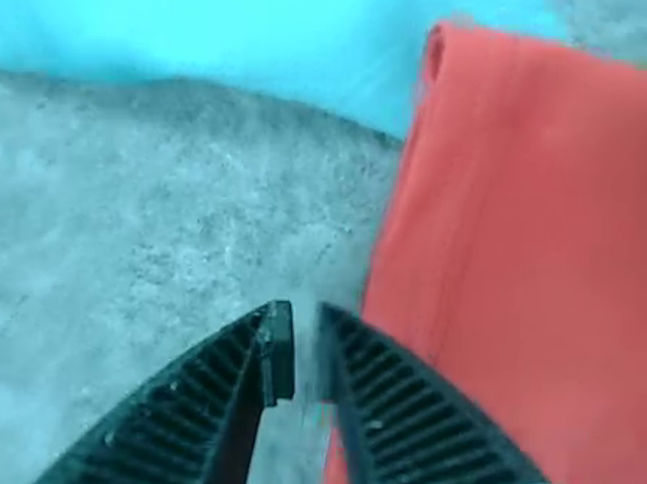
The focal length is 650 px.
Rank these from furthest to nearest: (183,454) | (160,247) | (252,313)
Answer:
(160,247)
(252,313)
(183,454)

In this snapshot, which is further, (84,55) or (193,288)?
(193,288)

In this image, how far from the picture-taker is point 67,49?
0.122 meters

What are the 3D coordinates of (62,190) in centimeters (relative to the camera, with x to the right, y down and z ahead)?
(-5.5, -1.1, 13.9)

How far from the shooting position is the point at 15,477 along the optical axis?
0.151 meters

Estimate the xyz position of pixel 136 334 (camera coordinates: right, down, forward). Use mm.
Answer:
(-41, 20, 145)

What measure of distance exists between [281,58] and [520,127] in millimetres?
46

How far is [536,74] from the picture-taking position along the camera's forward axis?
11.5 cm

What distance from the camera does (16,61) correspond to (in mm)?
127

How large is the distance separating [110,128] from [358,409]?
8.0cm

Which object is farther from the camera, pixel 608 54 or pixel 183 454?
pixel 608 54

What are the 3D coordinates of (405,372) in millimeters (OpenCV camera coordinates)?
(13, 21, 105)

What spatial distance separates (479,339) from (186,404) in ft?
0.190

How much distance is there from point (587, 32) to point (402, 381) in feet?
0.280

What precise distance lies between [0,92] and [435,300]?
98 mm

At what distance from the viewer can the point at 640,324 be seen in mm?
127

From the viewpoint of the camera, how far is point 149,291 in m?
0.144

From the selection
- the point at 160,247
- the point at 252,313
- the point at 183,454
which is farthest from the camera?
the point at 160,247

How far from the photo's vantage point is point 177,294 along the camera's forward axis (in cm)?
14.4

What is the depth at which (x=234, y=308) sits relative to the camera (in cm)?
14.5

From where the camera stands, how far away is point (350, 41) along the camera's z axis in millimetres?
125
